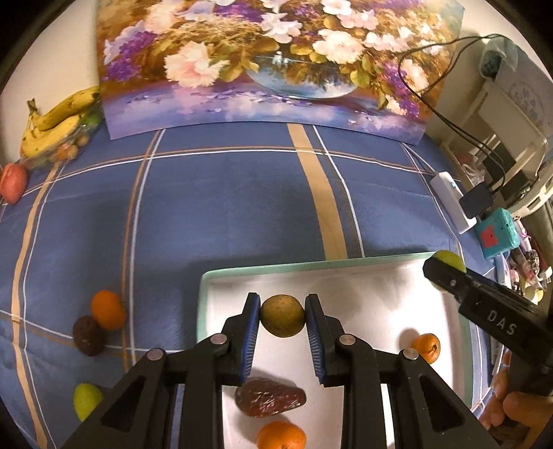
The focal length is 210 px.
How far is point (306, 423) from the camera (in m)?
0.134
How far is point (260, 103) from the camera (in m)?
0.258
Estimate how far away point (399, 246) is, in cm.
22.6
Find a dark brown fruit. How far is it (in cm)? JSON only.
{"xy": [260, 398], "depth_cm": 11.9}
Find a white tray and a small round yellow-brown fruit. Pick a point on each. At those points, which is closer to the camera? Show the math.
White tray: pixel (383, 299), depth: about 19.6 cm
Small round yellow-brown fruit: pixel (281, 314), depth: about 10.9 cm
Depths: 10.9 < 19.6
Closer to the camera: small round yellow-brown fruit
